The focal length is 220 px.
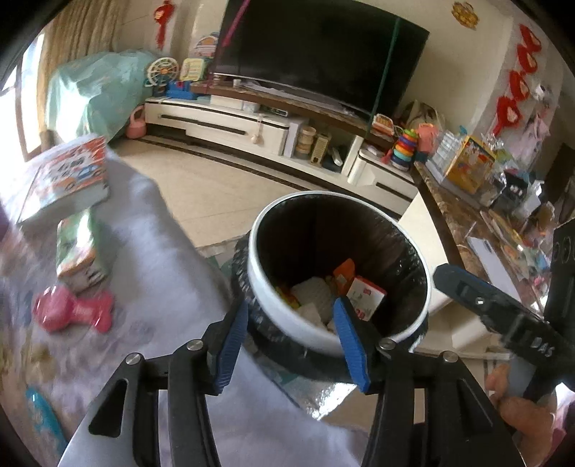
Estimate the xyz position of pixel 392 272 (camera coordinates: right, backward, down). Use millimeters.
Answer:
(130, -266, 32)

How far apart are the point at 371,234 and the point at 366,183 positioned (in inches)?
37.29

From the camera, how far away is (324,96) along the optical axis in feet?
3.44

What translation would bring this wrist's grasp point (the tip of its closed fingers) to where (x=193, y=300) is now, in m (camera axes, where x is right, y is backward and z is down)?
(-0.076, -0.032, 0.008)

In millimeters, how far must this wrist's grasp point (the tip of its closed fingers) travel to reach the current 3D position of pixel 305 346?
58

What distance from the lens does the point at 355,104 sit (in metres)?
1.03

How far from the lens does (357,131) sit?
3.215ft

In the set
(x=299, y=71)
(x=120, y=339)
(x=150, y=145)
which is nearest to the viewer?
(x=120, y=339)

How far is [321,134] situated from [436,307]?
1.01 meters

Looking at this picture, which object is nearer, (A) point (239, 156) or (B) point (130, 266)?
(B) point (130, 266)

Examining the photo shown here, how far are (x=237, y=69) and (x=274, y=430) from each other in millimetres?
1545

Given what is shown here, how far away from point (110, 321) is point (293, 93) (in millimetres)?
1337

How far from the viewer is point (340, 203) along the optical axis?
277 millimetres

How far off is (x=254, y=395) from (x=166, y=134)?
161.3 centimetres

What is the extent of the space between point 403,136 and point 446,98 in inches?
24.00

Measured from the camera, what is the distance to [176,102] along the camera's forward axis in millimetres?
1052

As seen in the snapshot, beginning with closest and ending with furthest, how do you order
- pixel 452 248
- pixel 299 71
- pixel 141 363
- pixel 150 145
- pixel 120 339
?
1. pixel 141 363
2. pixel 120 339
3. pixel 452 248
4. pixel 299 71
5. pixel 150 145

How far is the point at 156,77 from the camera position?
1.00m

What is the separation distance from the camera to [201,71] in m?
1.04

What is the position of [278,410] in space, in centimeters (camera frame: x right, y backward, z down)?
(-0.9, -13.3, 12.0)

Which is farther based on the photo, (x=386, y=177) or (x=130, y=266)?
(x=386, y=177)

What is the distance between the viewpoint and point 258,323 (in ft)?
0.59

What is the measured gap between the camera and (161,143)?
47.67 inches

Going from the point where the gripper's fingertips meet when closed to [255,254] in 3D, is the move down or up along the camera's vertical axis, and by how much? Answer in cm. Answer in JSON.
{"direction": "up", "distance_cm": 2.8}

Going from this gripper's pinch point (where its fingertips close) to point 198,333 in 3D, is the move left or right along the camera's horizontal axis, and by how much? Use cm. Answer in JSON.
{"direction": "left", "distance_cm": 6.6}

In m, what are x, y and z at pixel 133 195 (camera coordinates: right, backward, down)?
(-0.189, -0.218, -0.062)

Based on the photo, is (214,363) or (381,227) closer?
(214,363)
